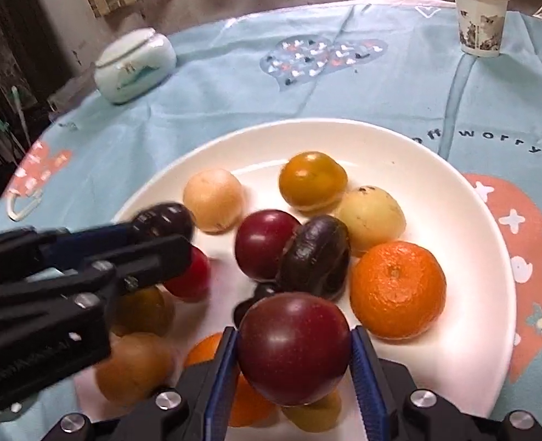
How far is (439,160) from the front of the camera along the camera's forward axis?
0.592 feet

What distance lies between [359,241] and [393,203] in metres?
0.028

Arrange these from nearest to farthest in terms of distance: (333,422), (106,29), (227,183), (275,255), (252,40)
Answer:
(333,422) < (275,255) < (227,183) < (252,40) < (106,29)

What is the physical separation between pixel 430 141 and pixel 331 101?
4.39 inches

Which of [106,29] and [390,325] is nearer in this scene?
[390,325]

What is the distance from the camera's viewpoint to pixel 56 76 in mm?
1299

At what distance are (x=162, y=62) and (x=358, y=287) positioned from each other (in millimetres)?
468

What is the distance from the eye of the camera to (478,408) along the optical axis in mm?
99

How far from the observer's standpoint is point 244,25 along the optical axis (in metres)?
0.547

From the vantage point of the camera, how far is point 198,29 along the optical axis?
0.622 m

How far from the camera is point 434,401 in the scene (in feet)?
0.218

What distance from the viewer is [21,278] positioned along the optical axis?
0.415ft

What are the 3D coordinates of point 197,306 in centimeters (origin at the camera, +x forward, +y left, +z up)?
(20.1, 4.6, -5.2)

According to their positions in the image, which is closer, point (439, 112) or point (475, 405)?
point (475, 405)

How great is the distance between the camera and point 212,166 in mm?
252

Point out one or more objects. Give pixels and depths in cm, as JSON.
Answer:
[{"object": "mandarin", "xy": [398, 290], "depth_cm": 13.3}, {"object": "orange-yellow fruit", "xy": [313, 180], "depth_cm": 19.9}, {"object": "dark red plum", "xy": [294, 348], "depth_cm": 9.5}]

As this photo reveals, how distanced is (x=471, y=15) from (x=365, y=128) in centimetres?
25.3

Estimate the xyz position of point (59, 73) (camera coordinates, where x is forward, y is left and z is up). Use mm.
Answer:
(1306, 1044, 740)
